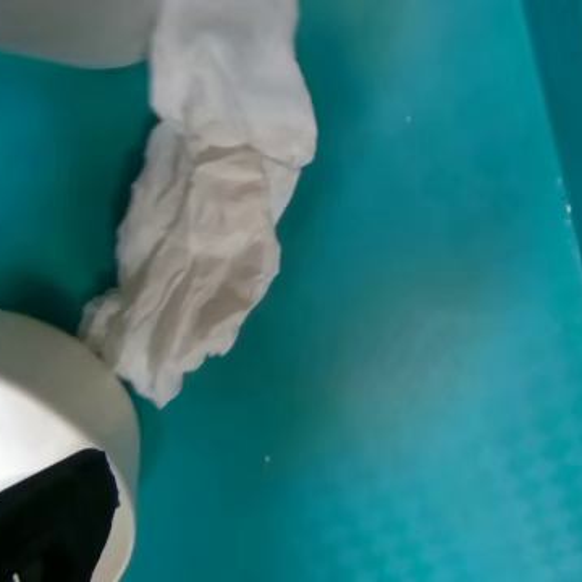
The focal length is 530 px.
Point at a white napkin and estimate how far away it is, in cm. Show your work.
Location: (231, 143)
Opposite edges: (136, 181), (278, 216)
Span in the image = sqrt((278 - 136)^2 + (216 - 181)^2) = 146 px
Physical span ≈ 4.2 cm
Depth = focal length * physical span / span in the image = 530 * 4.2 / 146 = 15.2 cm
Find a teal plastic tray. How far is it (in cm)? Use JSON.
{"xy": [425, 406], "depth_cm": 21.3}
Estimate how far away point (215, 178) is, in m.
0.147
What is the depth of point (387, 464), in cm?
22.5
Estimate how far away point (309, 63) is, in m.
0.154
